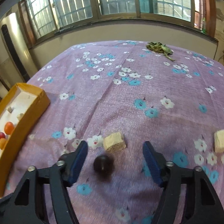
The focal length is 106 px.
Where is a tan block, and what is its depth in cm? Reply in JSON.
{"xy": [113, 141], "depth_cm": 12.3}
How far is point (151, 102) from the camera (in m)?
0.18
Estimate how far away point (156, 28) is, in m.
0.72
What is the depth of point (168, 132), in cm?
14.6
